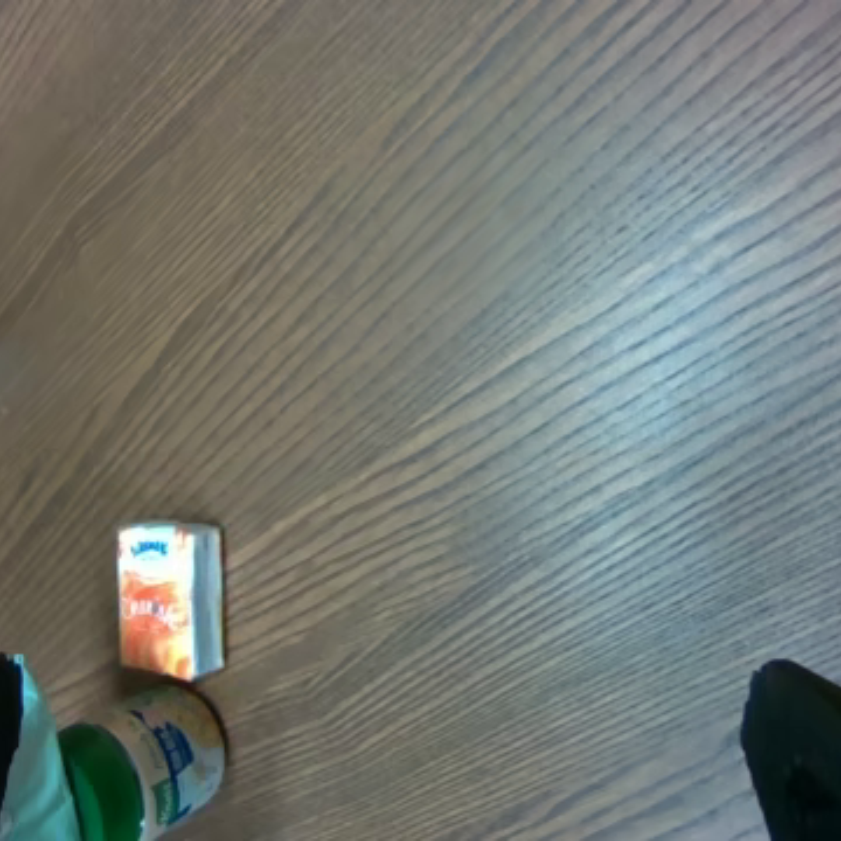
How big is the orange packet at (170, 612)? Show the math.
Physical size ≈ 7.6 cm
Edges: (168, 523), (172, 673)
Size in the image = sqrt((172 - 168)^2 + (673 - 523)^2) = 150 px
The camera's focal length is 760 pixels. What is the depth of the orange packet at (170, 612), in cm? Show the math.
Depth = focal length * physical size / size in the image = 760 * 7.6 / 150 = 38.5 cm
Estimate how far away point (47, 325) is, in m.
0.460
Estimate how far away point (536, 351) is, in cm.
31.3
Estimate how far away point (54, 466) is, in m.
0.462
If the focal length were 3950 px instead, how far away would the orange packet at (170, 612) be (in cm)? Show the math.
Depth = focal length * physical size / size in the image = 3950 * 7.6 / 150 = 200.1 cm
